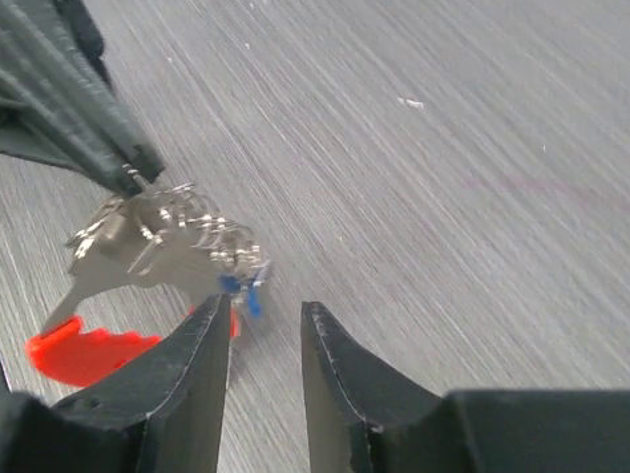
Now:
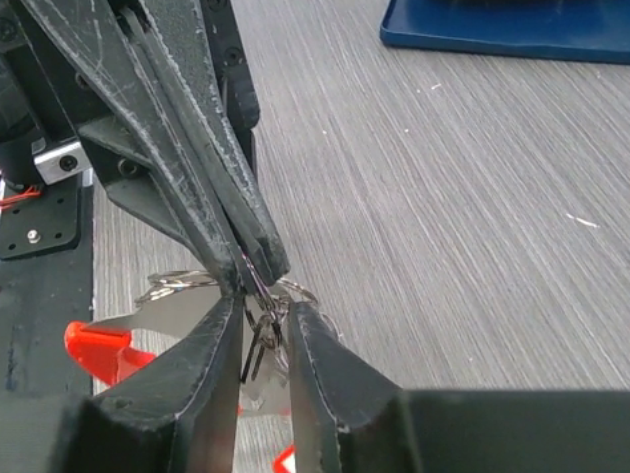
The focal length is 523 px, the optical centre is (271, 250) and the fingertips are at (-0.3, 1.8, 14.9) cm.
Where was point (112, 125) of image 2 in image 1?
out of view
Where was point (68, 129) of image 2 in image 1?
out of view
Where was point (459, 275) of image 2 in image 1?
[317, 169]
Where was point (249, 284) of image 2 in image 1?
[136, 185]
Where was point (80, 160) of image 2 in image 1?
out of view
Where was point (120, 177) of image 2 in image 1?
out of view
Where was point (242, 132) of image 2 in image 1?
[95, 62]
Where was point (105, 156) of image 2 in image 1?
out of view
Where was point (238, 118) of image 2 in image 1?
[86, 50]
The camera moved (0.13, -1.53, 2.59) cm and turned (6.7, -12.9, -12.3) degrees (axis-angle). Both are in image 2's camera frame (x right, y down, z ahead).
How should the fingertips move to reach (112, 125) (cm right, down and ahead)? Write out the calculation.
In image 1: out of view, so can't triangulate
Depth ≈ 15.5 cm
Right of the camera = (x - centre x) · depth / focal length = (112 - 271) · 15.5 / 523 = -4.7 cm
Down from the camera = (y - centre y) · depth / focal length = (125 - 250) · 15.5 / 523 = -3.7 cm
Offset = (right, down, depth) - fingertips = (-4.7, -3.7, 15.5) - (-0.3, 1.8, 14.9) = (-4.4, -5.5, 0.6) cm
Between the fingers? no
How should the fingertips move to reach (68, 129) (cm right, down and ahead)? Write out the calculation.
In image 1: out of view, so can't triangulate
Depth ≈ 17.7 cm
Right of the camera = (x - centre x) · depth / focal length = (68 - 271) · 17.7 / 523 = -6.9 cm
Down from the camera = (y - centre y) · depth / focal length = (129 - 250) · 17.7 / 523 = -4.1 cm
Offset = (right, down, depth) - fingertips = (-6.9, -4.1, 17.7) - (-0.3, 1.8, 14.9) = (-6.6, -5.9, 2.8) cm
Between the fingers? no
